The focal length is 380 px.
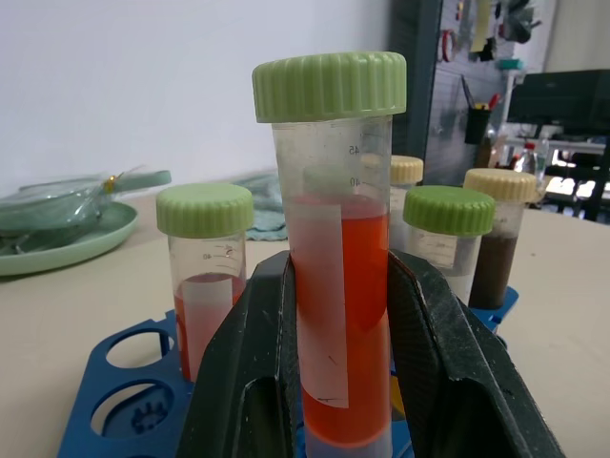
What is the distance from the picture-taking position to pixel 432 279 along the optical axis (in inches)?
3.18

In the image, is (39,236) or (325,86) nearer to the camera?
(325,86)

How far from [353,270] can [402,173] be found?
15.1 cm

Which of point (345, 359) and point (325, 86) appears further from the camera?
point (345, 359)

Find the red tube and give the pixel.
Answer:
[336,315]

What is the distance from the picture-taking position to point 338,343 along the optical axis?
0.305 ft

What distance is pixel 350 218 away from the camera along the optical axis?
8.3cm

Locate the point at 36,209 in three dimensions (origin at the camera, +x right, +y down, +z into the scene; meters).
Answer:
(-0.246, -0.021, 0.341)

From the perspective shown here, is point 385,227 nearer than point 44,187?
Yes

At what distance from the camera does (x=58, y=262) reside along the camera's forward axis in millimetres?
332

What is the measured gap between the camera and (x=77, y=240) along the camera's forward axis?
387mm

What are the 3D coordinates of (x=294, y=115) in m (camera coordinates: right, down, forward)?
(-0.002, -0.023, 0.075)

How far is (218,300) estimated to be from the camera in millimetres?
136

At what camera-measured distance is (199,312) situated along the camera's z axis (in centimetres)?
13.8

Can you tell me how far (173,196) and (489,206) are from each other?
11.4 centimetres

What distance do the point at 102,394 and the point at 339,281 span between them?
111mm

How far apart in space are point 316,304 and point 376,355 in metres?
0.022

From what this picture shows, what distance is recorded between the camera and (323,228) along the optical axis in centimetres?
8.5
